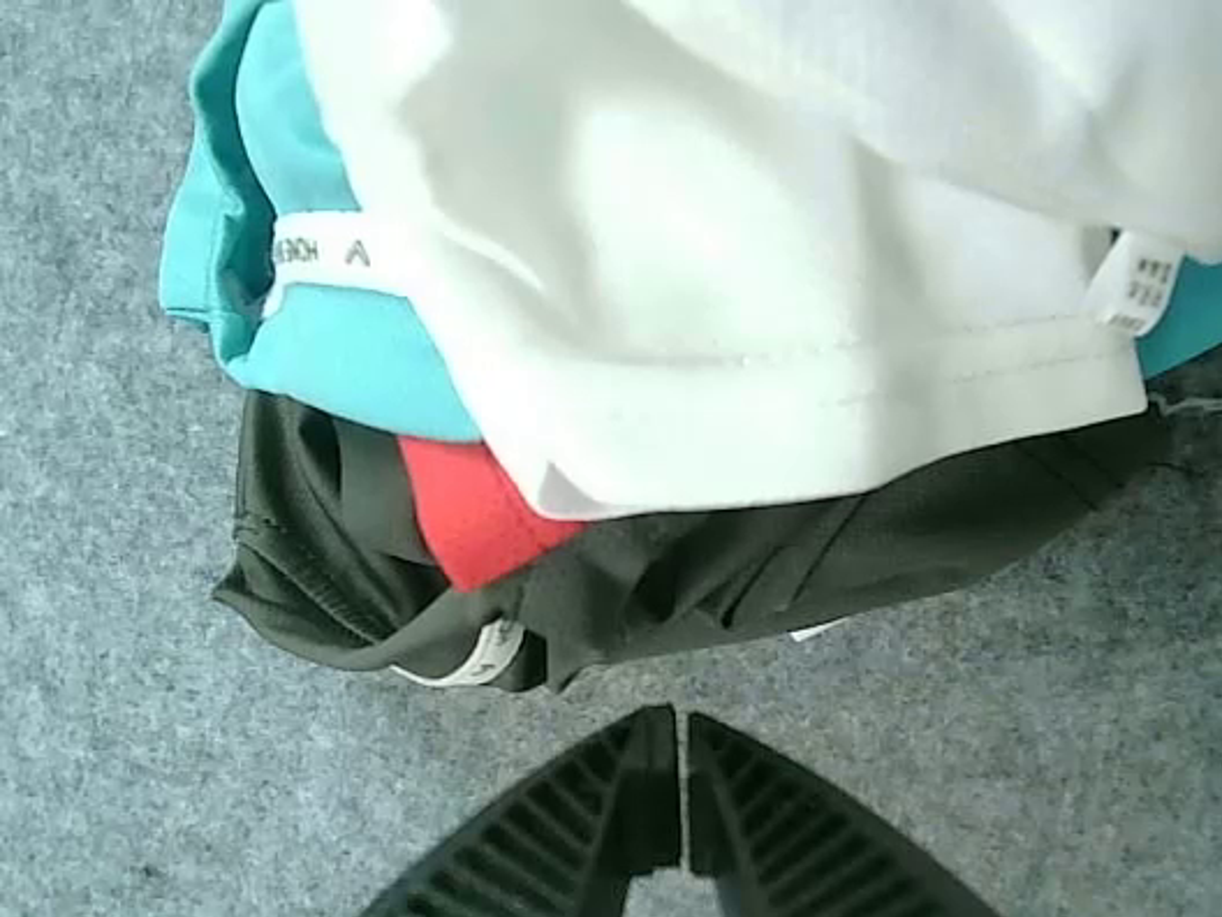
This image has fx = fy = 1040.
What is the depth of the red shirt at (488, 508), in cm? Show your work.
Real size ≈ 1.8 cm
Opposite edges: (451, 445), (523, 566)
Size in the image = √((523 − 451)² + (566 − 445)²) = 141 px
Depth = focal length × real size / size in the image = 1040 × 1.8 / 141 = 13.3 cm
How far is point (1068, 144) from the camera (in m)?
0.105
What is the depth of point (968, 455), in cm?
20.0
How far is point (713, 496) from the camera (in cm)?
11.4
